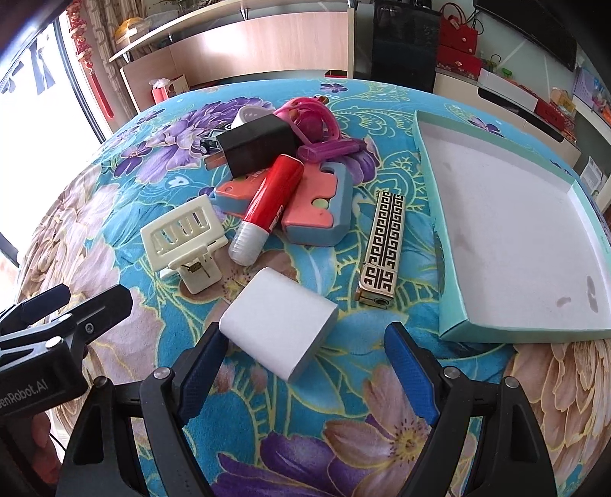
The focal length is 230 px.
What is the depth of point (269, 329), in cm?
9.7
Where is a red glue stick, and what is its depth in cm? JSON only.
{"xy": [267, 207], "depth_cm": 13.6}
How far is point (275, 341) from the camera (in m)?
0.09
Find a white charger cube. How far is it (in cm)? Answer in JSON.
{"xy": [281, 323], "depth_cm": 9.8}
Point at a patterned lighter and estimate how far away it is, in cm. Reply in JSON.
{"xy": [384, 249], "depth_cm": 12.6}
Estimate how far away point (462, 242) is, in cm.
13.8
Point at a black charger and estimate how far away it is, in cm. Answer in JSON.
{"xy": [256, 147], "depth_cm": 14.7}
